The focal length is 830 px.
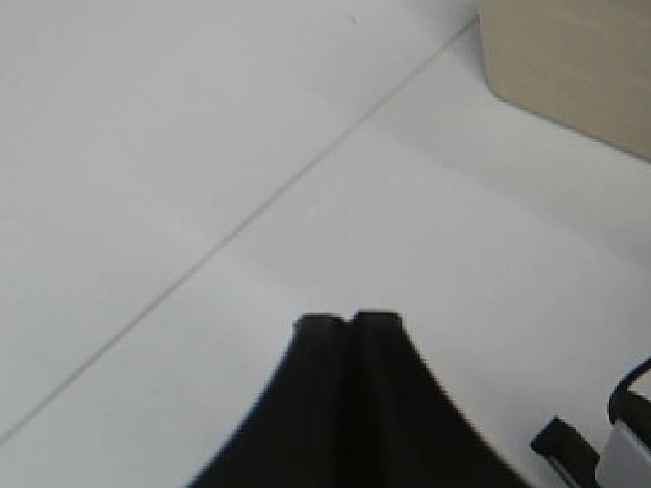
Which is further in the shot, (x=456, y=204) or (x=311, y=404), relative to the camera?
(x=456, y=204)

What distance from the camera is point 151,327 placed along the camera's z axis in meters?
0.61

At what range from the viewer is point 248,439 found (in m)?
0.09

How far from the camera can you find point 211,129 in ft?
2.37

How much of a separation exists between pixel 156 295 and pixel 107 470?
0.13 m

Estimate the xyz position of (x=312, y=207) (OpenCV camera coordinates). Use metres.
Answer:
(-0.010, -0.028, 0.652)

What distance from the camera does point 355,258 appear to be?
61.9cm

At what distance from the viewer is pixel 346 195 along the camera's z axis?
653 millimetres

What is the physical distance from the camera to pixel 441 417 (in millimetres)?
90

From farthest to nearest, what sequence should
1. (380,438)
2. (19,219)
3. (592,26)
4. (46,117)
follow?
(46,117) > (19,219) > (592,26) > (380,438)

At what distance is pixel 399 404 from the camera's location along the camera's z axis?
0.09 m

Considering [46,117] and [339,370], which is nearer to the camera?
[339,370]

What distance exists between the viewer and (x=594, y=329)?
0.56m

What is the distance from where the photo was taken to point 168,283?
63.3cm

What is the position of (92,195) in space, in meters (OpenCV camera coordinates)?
(-0.193, -0.040, 0.698)

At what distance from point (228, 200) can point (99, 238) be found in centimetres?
10.5

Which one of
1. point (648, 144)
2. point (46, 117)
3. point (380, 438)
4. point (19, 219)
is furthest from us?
point (46, 117)

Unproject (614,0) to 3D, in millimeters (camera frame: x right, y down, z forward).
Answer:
(187, -157, 525)

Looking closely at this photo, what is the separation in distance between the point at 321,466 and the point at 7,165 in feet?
2.35

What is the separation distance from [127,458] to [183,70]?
1.199 feet

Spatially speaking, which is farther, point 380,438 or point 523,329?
point 523,329
